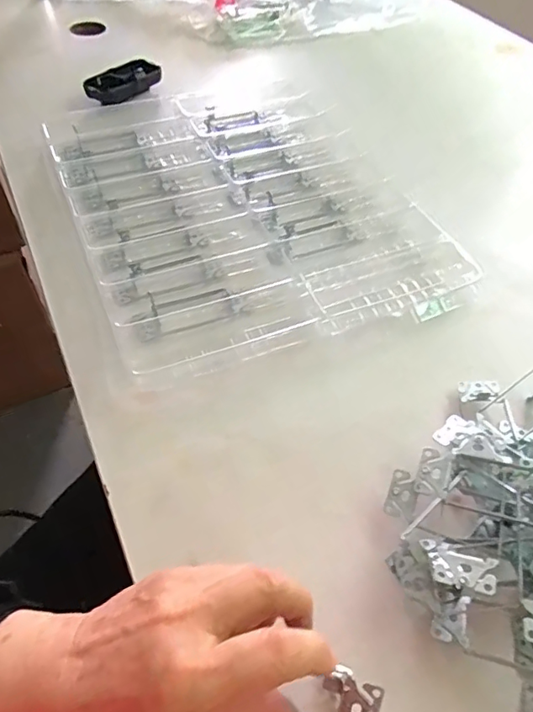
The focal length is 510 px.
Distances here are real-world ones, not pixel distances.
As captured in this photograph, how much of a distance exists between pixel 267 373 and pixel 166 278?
135 millimetres

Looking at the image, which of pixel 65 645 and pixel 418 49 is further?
pixel 418 49

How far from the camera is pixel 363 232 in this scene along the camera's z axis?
53.7 cm

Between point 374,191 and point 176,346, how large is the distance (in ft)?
0.950

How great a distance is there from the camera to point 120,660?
0.771ft

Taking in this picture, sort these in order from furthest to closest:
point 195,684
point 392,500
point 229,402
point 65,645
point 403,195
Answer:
1. point 403,195
2. point 229,402
3. point 392,500
4. point 65,645
5. point 195,684

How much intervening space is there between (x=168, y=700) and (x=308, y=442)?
20.3 cm

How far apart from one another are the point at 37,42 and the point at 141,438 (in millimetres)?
711

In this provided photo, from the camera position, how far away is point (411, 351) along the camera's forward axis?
0.445 metres

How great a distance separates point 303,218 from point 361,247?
69mm

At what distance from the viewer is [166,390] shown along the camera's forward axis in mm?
408

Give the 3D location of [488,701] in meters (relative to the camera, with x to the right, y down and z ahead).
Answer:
(0.127, 0.197, 0.290)

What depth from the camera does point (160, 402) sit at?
15.83 inches

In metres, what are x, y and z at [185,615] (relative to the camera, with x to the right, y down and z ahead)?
(-0.039, 0.123, 0.241)

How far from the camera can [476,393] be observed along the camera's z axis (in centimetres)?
40.8

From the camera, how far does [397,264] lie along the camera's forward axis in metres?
0.498

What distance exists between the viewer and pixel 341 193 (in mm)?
569

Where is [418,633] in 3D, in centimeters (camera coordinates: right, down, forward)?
(9.4, 17.1, 31.3)

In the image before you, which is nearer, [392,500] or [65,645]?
[65,645]

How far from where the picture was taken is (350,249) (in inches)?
21.02

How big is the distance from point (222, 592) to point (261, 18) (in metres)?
0.911

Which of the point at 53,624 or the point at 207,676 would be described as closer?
the point at 207,676

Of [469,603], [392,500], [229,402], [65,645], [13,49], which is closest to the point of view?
[65,645]
